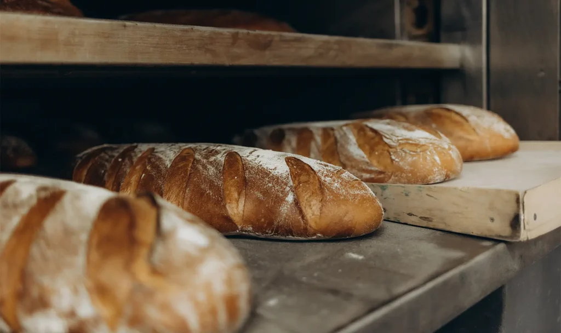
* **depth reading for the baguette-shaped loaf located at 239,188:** 0.643 m
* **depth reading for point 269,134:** 0.847 m
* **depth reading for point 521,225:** 0.609 m
